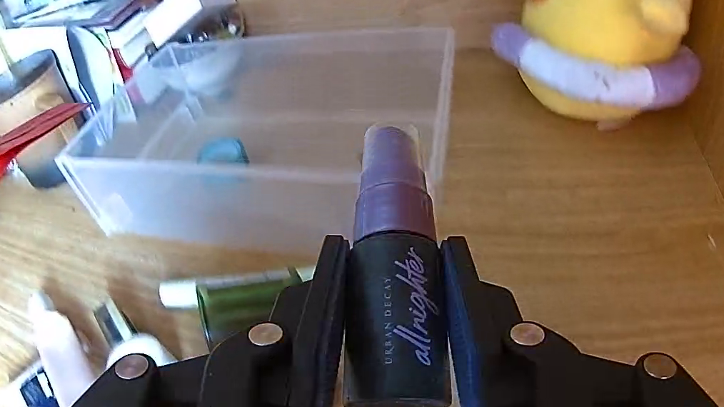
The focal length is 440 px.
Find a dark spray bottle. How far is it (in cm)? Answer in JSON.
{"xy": [396, 301], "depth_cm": 9.6}
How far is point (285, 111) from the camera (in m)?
0.384
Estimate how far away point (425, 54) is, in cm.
32.8
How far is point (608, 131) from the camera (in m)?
0.315
